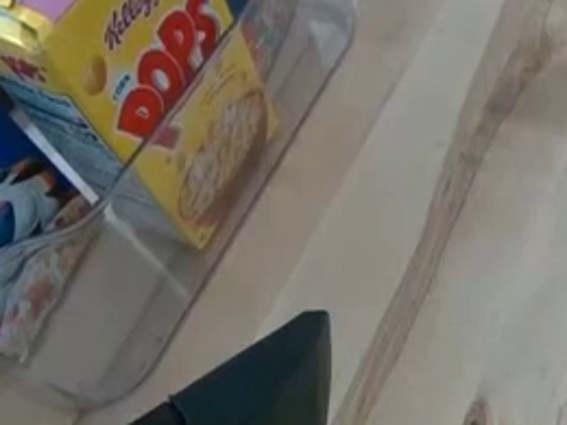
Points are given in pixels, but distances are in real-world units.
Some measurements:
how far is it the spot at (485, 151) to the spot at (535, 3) approx. 9.4 cm
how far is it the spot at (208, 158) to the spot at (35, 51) approx. 8.8 cm
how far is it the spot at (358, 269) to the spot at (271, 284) approx. 3.6 cm
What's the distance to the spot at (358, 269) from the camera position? approx. 28.5 cm
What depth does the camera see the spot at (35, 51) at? approx. 21.3 cm
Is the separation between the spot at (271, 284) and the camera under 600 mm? yes
